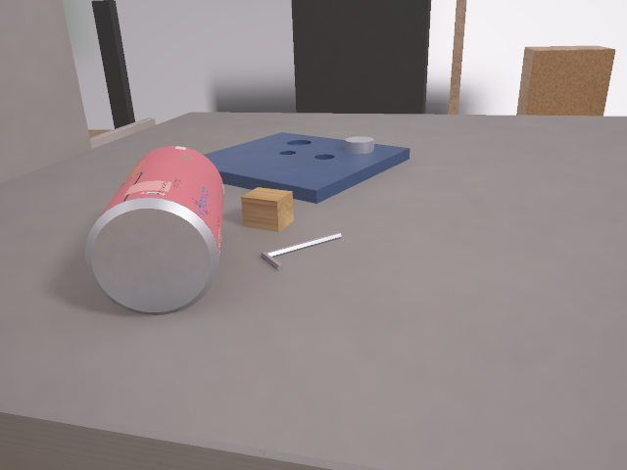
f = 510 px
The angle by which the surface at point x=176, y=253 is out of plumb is 0°.
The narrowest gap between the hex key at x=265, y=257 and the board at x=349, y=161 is 74 mm.
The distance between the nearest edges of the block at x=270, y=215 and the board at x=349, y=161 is 42 mm.
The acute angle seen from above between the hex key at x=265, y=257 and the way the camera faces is 59°.
